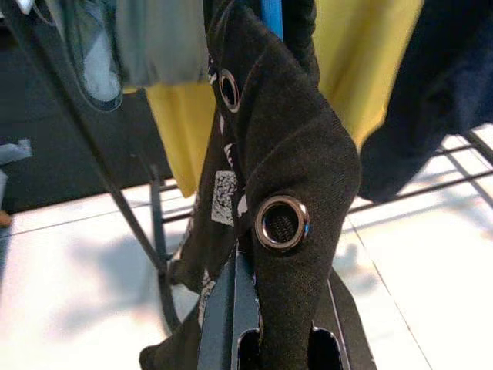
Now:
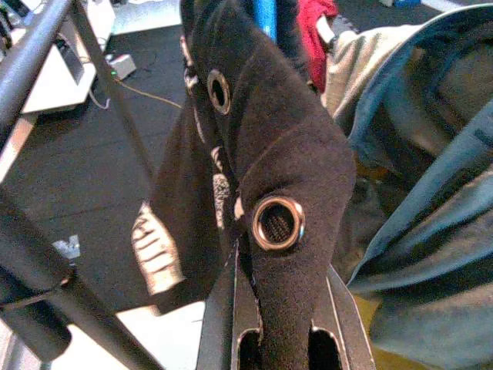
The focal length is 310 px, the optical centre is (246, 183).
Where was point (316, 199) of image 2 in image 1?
moved
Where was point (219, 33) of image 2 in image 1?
on the gripper
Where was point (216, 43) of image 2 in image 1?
on the gripper
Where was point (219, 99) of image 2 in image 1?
on the gripper
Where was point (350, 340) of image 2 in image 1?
on the gripper
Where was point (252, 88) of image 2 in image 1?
on the gripper
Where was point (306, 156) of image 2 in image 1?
moved
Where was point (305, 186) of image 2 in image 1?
moved
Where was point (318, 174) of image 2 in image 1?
moved
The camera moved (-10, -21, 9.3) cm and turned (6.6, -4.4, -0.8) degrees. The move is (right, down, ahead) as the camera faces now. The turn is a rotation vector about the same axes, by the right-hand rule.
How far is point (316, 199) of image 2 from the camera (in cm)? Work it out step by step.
Same point in image 1: it moved, so can't triangulate
Depth by eye ≈ 6.7 cm
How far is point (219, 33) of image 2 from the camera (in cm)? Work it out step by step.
Same point in image 1: it moves with the camera, so can't triangulate
Depth by eye ≈ 9.6 cm
